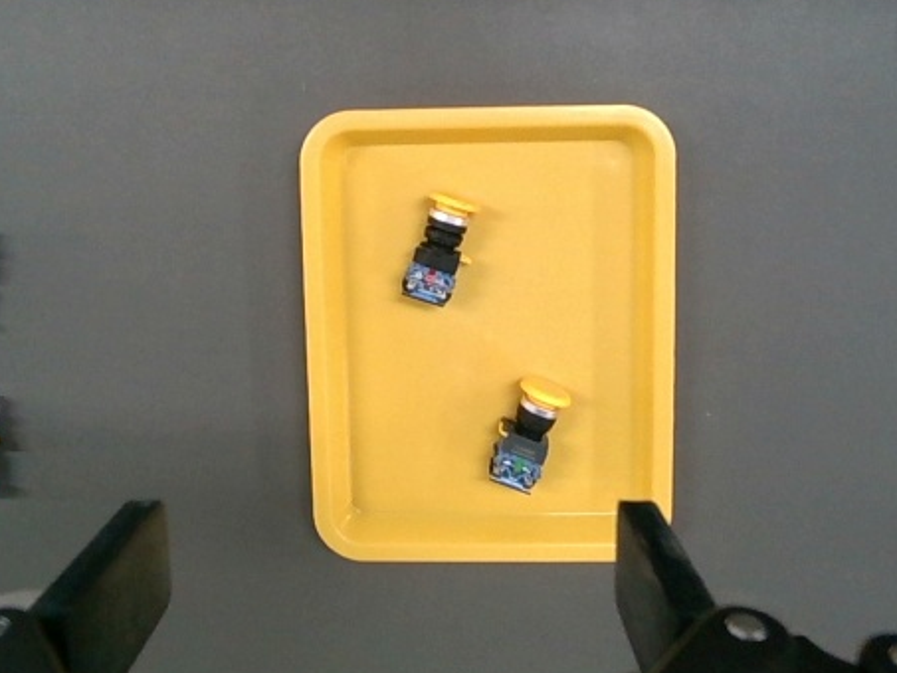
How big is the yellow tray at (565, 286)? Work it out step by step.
Physical size ≈ 33.0 cm
Opposite edges: (488, 109), (488, 559)
Apparent size = 559 − 109 = 450 px
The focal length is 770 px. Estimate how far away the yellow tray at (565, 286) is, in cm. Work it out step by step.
Distance = focal length × physical size ÷ apparent size = 770 × 33.0 ÷ 450 = 56.5 cm
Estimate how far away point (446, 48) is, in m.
0.565
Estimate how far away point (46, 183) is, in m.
0.593
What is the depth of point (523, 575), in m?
0.602
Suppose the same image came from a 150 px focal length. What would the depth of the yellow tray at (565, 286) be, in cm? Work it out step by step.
Distance = focal length × physical size ÷ apparent size = 150 × 33.0 ÷ 450 = 11.0 cm
